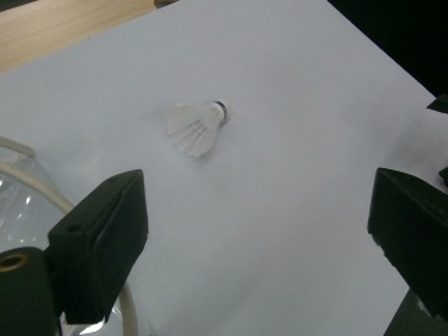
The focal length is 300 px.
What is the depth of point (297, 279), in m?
0.33
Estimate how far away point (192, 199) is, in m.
0.34
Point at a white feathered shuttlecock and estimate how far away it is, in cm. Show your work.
Location: (196, 121)
Endpoints: (167, 128), (217, 128)
Size in pixels = 217 - 167 = 50 px
Real size ≈ 6.1 cm
Distance from the camera = focal length * real size / size in pixels = 300 * 6.1 / 50 = 36.6 cm
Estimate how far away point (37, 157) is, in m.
0.31
